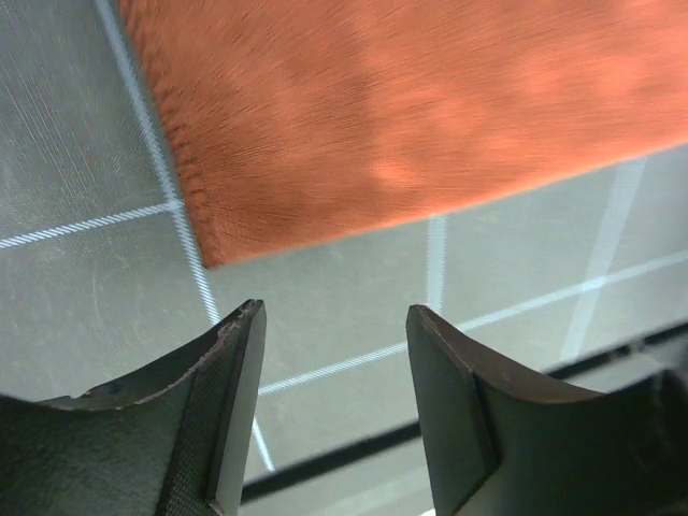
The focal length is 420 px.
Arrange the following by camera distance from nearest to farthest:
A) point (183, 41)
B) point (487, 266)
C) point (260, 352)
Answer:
1. point (183, 41)
2. point (260, 352)
3. point (487, 266)

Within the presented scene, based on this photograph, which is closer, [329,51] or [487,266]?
[329,51]

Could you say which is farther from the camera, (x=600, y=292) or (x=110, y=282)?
(x=600, y=292)

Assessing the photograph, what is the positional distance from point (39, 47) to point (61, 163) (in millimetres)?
33

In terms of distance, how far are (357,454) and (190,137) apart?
227 mm

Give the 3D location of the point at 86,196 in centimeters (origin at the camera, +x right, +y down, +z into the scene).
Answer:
(-8.6, -2.1, 14.0)

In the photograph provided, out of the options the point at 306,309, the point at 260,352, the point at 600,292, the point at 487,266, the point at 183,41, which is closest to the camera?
the point at 183,41

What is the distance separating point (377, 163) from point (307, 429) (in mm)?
163

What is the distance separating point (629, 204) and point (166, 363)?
0.24 m

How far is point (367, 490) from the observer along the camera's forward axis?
302 mm

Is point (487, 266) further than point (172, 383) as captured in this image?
Yes

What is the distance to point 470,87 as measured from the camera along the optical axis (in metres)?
0.16

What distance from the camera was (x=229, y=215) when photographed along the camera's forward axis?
14.6 centimetres

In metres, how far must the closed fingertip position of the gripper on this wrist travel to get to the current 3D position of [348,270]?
0.04

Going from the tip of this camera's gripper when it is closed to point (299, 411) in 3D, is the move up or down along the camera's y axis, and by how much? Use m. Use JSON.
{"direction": "down", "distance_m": 0.066}

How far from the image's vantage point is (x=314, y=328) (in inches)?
8.01

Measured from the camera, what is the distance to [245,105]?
13.3cm

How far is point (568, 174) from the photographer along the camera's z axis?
182 mm

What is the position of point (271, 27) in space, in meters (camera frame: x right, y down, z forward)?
(-0.022, -0.070, 0.125)

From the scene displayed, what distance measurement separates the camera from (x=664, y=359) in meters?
0.34

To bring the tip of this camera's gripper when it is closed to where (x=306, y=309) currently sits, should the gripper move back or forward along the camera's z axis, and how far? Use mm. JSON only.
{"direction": "forward", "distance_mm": 46}

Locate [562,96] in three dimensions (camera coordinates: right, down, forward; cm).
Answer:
(8.8, -6.7, 17.0)

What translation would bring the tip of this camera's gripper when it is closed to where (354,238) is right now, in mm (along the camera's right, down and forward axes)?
(7, -28, 33)

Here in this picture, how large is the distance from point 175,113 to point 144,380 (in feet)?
0.27

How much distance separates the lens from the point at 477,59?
0.494 ft

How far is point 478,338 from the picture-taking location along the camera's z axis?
0.819ft

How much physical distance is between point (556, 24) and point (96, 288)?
0.644 feet
